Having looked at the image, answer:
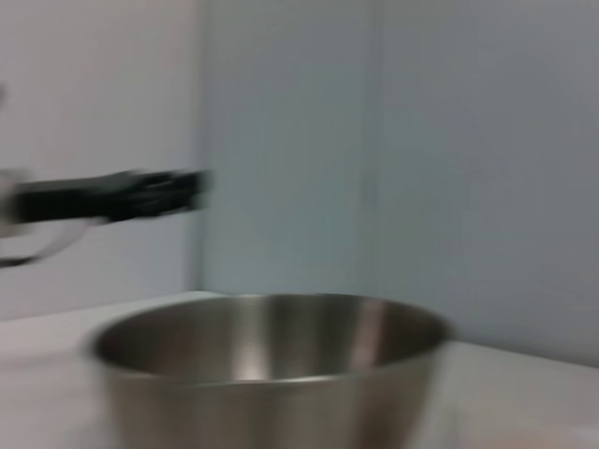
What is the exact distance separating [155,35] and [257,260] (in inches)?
15.62

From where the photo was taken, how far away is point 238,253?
96.9 cm

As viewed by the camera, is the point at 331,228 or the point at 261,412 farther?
the point at 331,228

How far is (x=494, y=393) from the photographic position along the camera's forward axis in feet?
1.65

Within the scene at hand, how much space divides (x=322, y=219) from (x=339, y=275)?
8.6 centimetres

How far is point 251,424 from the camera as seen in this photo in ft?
0.92

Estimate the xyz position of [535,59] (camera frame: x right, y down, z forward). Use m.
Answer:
(0.241, -0.174, 0.599)

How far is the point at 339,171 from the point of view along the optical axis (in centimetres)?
80.0

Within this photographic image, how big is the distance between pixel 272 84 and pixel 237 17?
0.487ft

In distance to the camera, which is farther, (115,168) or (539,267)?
(115,168)

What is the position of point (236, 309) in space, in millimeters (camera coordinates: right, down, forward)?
(-56, 67, 455)

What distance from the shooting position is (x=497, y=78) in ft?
2.06

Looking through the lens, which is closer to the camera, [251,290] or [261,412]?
[261,412]

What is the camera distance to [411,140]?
2.343 ft

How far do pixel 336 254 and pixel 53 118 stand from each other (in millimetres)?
445

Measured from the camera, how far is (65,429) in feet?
1.41

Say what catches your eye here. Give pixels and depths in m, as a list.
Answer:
- bowl [267, 369]: 0.449 m

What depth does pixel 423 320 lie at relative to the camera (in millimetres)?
402
